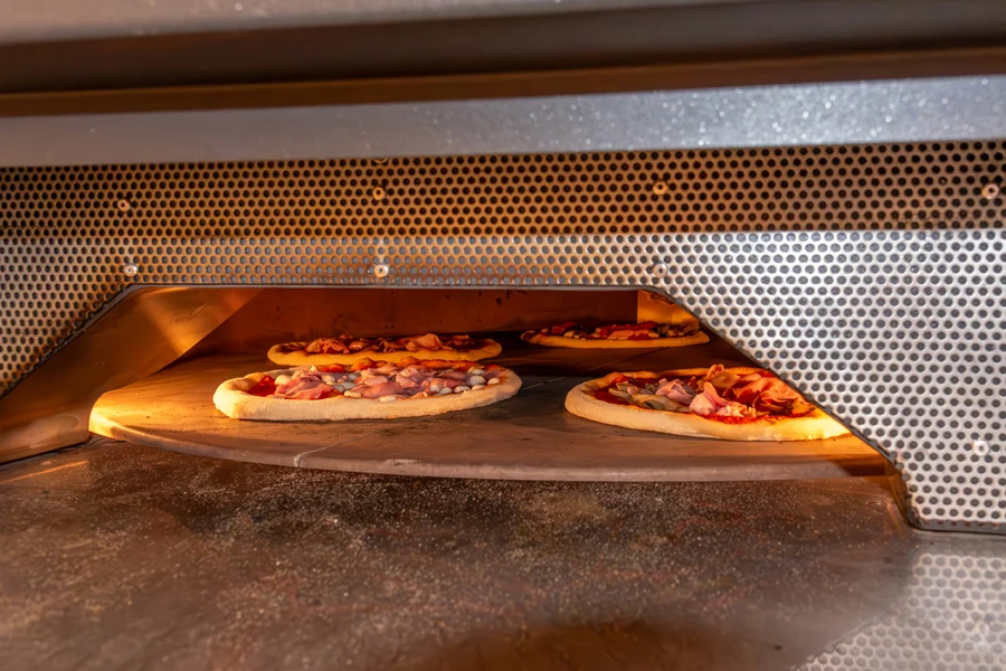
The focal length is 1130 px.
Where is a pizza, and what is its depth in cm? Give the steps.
Location: (366, 391)
Opposite edges: (214, 398), (520, 383)
Size in pixels = √((520 − 214)² + (398 − 383)²) = 306 px
Physical size ≈ 31.6 cm
Distance from the camera = focal length × physical size ÷ size in pixels = 1130 × 31.6 ÷ 306 = 116.7 cm
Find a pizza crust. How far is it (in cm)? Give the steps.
Location: (350, 406)
Opposite edges: (214, 404), (515, 393)
Size in pixels = √((515 − 214)² + (404 − 393)²) = 301 px
Physical size ≈ 30.0 cm
Distance from the camera = focal length × physical size ÷ size in pixels = 1130 × 30.0 ÷ 301 = 112.6 cm
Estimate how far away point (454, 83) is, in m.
0.803
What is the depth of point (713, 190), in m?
0.843
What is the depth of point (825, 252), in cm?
83.2
